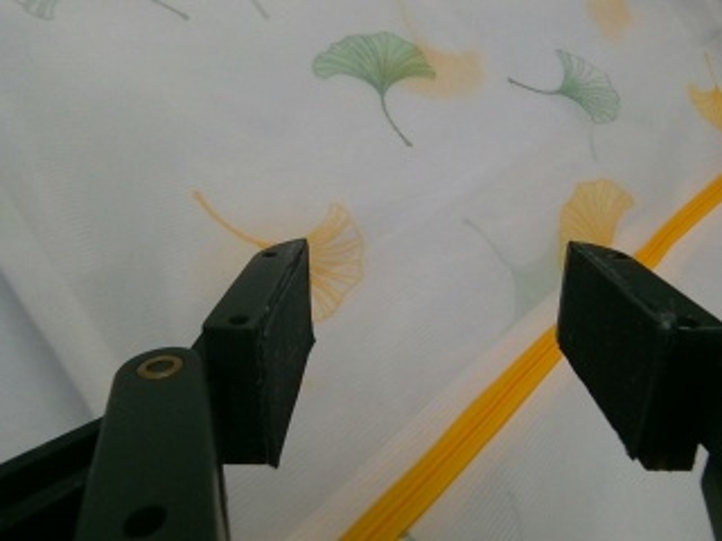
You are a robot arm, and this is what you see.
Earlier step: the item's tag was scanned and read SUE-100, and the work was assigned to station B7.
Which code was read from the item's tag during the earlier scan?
SUE-100
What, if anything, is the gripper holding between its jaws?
The gripper is not holding anything between its jaws.
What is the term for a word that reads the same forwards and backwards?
A palindrome
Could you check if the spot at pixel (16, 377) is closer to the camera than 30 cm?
Yes
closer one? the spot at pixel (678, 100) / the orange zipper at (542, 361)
The orange zipper at (542, 361)
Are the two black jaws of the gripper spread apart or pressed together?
Spread apart
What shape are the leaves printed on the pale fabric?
The printed leaves are fan-shaped with slender stems.
